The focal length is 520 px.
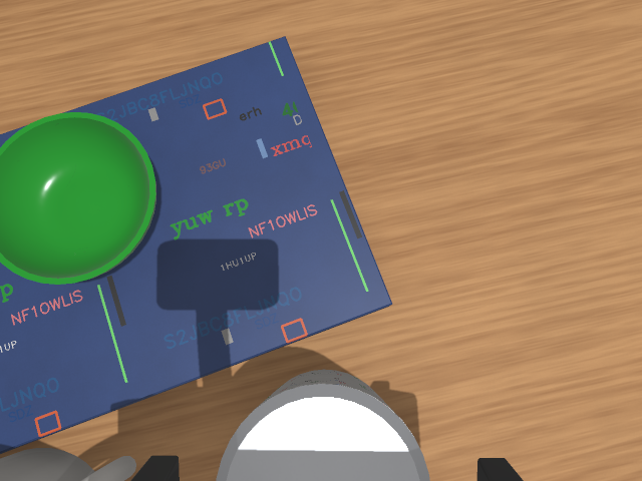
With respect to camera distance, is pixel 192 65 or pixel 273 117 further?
pixel 192 65

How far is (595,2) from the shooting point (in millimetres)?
329

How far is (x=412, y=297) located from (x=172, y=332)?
0.133m

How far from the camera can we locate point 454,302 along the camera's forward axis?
29.3cm

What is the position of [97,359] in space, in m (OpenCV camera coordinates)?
(-0.116, 0.062, 0.269)

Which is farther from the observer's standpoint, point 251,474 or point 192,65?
point 192,65

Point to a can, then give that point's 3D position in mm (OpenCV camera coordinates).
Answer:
(323, 436), at (1, 67, 175)

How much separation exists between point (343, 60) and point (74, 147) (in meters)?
0.166

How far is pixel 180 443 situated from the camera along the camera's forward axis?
0.919 feet

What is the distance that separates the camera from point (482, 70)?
1.052 ft

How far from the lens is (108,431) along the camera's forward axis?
28.2 cm

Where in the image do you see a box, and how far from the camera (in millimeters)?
(206, 254), 279 millimeters

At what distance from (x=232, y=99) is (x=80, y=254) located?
0.390 feet

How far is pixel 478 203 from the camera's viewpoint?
11.96 inches

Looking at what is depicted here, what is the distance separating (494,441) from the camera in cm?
27.8

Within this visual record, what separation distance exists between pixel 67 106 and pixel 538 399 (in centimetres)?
32.6

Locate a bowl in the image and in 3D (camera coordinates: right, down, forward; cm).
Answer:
(72, 197), at (-13.6, -2.3, 28.2)

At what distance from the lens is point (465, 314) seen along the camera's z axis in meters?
0.291

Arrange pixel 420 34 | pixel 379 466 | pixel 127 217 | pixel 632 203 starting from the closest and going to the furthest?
1. pixel 379 466
2. pixel 127 217
3. pixel 632 203
4. pixel 420 34

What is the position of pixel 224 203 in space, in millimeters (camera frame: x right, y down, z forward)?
(-53, -20, 284)
